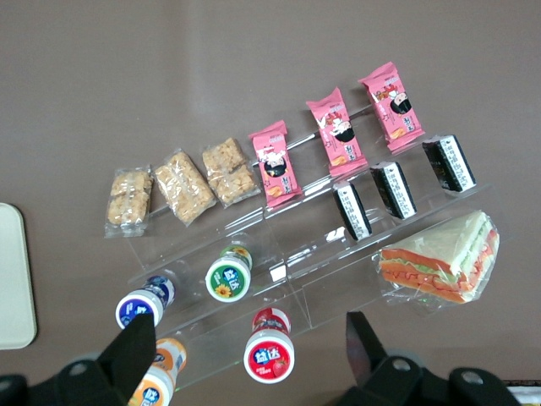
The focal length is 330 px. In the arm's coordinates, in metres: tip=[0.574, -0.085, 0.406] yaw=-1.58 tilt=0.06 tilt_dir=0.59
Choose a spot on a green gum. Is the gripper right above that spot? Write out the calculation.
Green gum: at (230, 277)
Going straight down, the gripper lands at: (277, 214)
Offset right in the image ≈ -0.056 m
Offset up in the image ≈ -0.060 m
Image right, in the arm's axes = (cos(yaw), sin(yaw)) = (cos(-1.58), sin(-1.58)) = (-0.009, -1.000)
Image up, in the arm's axes = (-sin(yaw), cos(yaw)) = (1.000, -0.009)
Move = offset right × image right + offset up × image up = -0.056 × (-0.009, -1.000) + (-0.060) × (1.000, -0.009) = (-0.059, 0.057) m
Goal = tip + move = (0.574, -0.085) + (-0.059, 0.057) = (0.515, -0.028) m
Distance to move = √((-0.059)² + 0.057²) = 0.082 m
Lined up (within 0.02 m)? 0.082 ≥ 0.02, so no
